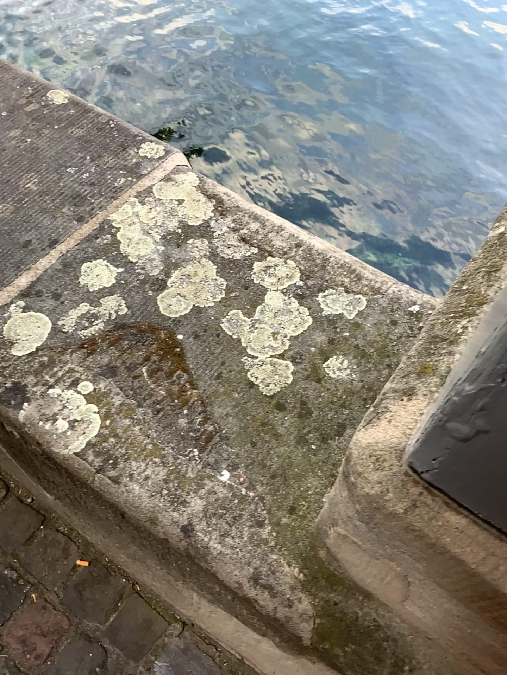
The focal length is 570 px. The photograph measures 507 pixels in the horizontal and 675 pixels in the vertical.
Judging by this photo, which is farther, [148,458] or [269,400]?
[269,400]

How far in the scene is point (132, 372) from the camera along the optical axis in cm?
62

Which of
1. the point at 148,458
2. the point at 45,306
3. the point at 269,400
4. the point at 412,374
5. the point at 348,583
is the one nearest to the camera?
the point at 412,374

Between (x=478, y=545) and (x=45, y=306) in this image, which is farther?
(x=45, y=306)

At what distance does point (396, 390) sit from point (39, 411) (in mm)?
392

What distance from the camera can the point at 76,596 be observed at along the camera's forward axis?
111 centimetres

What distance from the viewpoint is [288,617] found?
507mm

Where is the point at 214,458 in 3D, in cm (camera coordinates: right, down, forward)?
(-4, 12, 57)

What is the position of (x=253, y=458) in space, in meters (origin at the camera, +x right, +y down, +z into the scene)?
(0.00, 0.12, 0.57)

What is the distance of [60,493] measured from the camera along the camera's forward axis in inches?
33.7

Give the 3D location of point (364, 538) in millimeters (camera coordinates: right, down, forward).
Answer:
(78, 144, 402)

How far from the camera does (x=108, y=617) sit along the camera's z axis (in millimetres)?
1090

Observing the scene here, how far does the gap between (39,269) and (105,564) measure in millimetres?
711

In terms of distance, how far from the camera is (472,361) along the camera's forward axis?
264 millimetres

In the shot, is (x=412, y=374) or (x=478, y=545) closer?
(x=478, y=545)

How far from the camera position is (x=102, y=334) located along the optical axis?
644 millimetres

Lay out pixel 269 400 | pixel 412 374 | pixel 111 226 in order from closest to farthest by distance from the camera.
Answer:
pixel 412 374 → pixel 269 400 → pixel 111 226

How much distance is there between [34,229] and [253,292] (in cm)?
30

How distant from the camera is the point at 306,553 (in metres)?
0.51

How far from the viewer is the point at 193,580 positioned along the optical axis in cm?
69

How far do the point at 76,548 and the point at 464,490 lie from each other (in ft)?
3.42

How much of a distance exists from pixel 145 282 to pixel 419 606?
0.45 meters

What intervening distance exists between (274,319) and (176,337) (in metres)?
0.11
